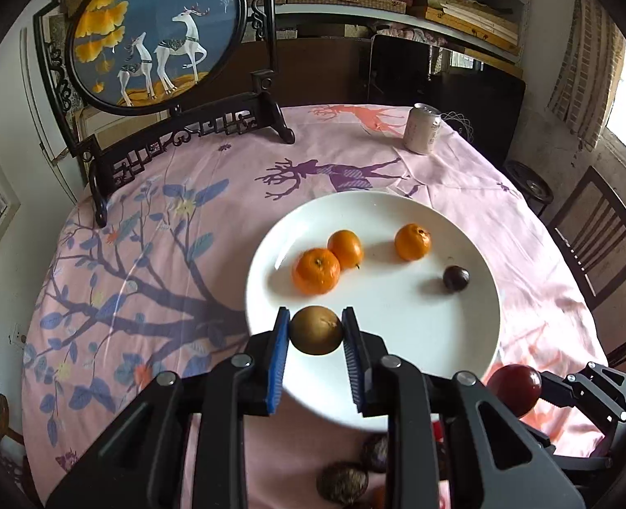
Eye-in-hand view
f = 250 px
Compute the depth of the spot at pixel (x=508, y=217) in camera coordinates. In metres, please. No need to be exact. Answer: 0.32 metres
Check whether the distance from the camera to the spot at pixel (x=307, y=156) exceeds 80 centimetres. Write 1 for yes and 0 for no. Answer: 0
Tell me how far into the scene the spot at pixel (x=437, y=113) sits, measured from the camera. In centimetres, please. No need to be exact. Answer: 37 centimetres
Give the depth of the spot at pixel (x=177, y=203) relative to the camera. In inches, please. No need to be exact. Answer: 13 inches
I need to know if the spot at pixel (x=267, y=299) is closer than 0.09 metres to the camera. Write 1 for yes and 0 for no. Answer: 0
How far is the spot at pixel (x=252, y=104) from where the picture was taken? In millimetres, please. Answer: 406 millimetres
